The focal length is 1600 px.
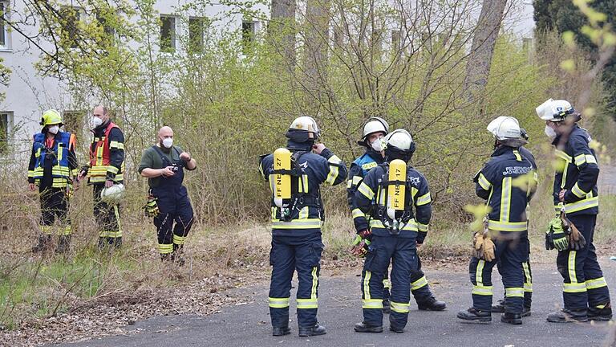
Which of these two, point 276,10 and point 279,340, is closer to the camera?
point 279,340

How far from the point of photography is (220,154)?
30672 mm

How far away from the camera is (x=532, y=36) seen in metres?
51.5

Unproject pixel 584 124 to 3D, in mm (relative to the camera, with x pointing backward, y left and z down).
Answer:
(-39812, -6871, -1227)

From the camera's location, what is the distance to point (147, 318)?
52.7ft

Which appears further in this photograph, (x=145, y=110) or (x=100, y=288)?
(x=145, y=110)

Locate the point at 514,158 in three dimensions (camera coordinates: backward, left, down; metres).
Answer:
(-15.02, -1.94, -0.14)

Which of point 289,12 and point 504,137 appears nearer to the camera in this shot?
point 504,137

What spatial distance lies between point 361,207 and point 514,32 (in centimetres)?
2160

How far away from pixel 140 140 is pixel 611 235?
891 centimetres

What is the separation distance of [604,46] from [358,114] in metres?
19.4

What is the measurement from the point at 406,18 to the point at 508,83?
4917 millimetres

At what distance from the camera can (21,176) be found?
26.8 metres

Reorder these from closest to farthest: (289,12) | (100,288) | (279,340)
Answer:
1. (279,340)
2. (100,288)
3. (289,12)

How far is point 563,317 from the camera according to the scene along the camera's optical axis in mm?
15031

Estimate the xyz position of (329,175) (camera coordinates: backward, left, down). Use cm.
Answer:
(-1480, -20, 2)

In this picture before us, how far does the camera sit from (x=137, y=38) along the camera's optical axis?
1167 inches

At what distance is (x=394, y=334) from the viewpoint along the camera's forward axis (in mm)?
14484

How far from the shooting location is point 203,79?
31.5 metres

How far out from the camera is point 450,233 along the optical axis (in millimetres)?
25609

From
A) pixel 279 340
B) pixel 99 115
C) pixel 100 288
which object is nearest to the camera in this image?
pixel 279 340

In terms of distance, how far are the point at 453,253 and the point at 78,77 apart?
8.07m

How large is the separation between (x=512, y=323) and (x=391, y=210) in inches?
69.3
